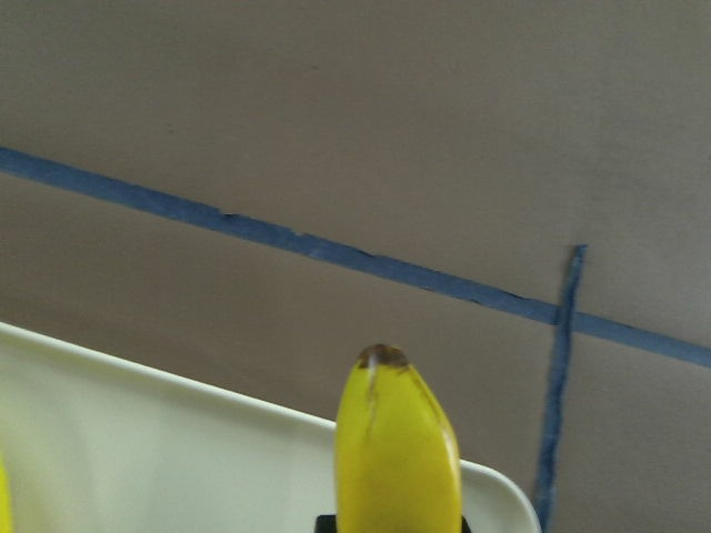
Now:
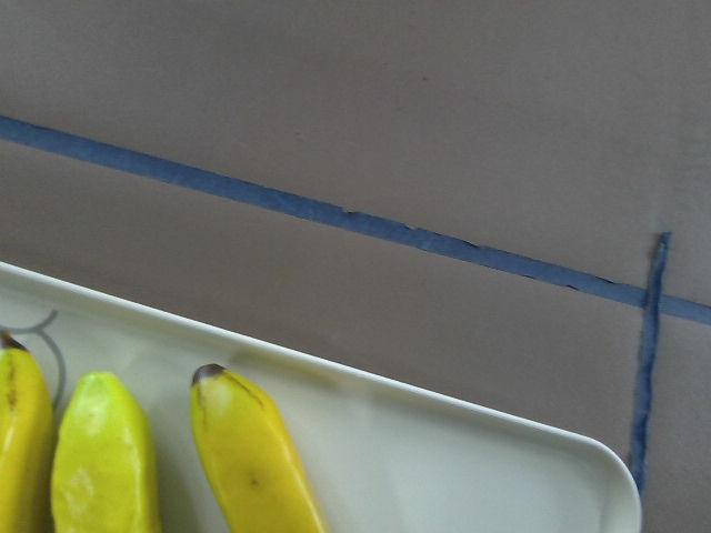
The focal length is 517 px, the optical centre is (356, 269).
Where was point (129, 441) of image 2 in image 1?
out of view
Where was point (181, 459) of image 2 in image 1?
out of view
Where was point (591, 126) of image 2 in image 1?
[504, 129]
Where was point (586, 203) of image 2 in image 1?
[494, 213]
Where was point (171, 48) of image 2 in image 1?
out of view
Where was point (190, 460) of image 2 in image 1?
out of view
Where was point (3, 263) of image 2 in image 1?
out of view
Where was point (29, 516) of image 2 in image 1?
out of view
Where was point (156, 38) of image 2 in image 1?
out of view
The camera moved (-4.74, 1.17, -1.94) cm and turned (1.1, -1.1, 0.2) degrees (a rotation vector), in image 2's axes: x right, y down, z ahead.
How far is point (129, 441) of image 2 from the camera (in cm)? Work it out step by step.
Match in image 1: out of view, so can't triangulate
Estimated depth ≈ 17.8 cm
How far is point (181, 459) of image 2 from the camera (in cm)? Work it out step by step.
Match in image 1: out of view, so can't triangulate
Estimated depth ≈ 20.7 cm
